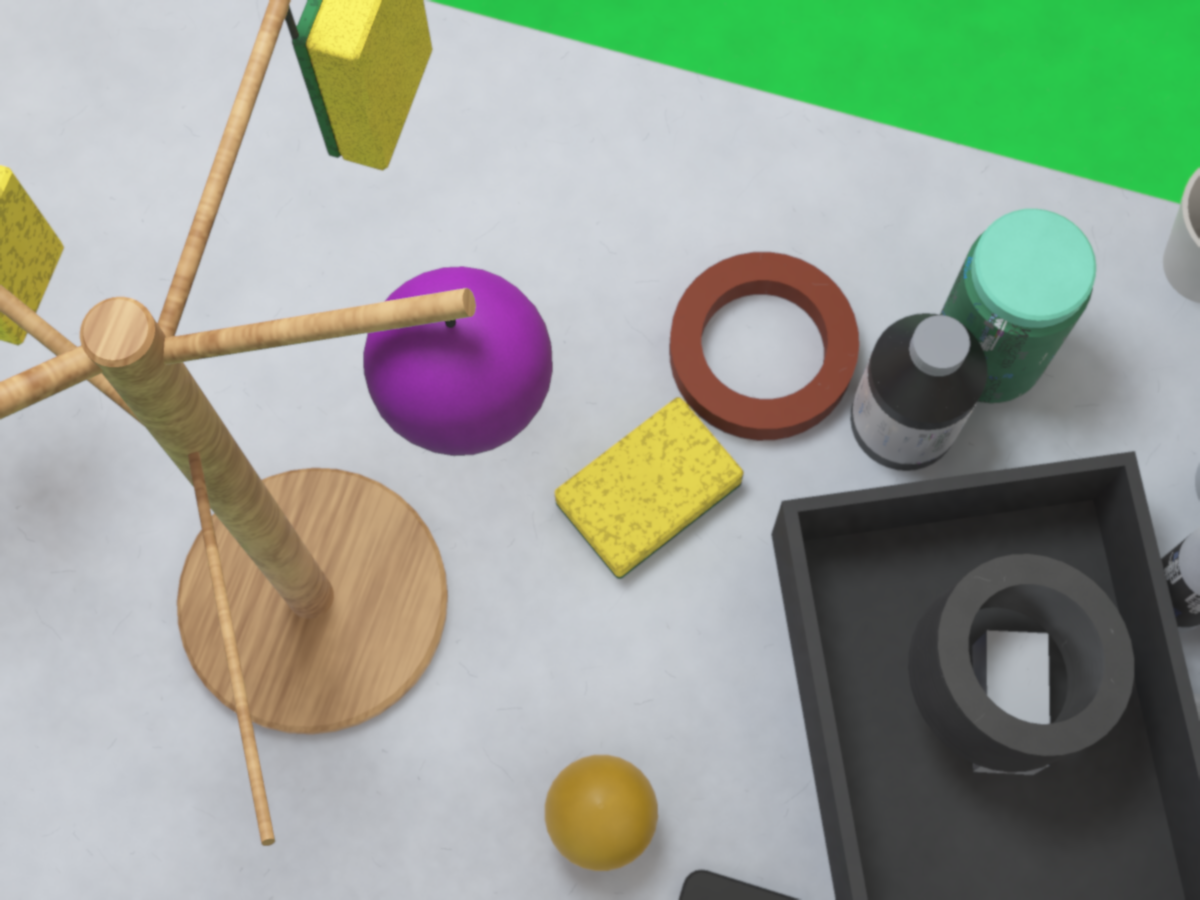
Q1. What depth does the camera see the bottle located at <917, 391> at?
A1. About 100.5 cm.

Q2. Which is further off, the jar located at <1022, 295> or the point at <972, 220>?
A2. The point at <972, 220>.

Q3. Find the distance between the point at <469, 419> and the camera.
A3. About 65.3 cm.

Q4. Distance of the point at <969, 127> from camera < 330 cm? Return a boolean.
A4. True

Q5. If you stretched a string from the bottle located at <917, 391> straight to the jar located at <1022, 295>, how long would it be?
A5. About 7.6 cm.

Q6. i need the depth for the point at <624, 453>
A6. About 108.4 cm.

